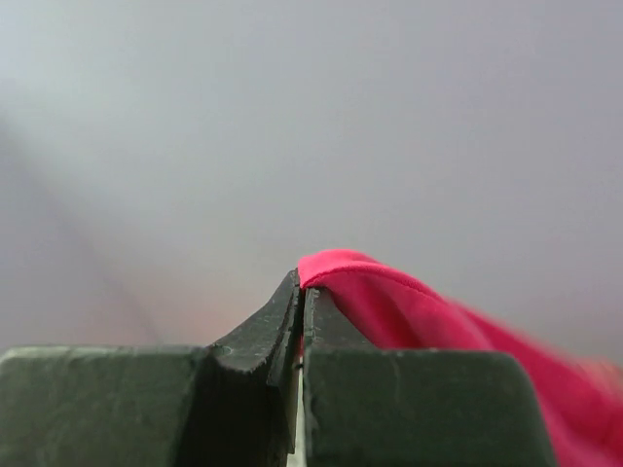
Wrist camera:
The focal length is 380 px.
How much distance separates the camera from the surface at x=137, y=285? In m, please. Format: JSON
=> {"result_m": 0.957}
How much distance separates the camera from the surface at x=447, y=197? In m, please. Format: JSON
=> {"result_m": 0.564}
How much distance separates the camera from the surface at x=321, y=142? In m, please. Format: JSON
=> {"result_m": 0.569}
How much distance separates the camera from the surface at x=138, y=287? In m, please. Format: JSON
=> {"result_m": 0.958}
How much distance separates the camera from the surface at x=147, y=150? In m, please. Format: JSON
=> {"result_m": 0.680}
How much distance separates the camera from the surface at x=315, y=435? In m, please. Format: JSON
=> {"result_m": 0.030}
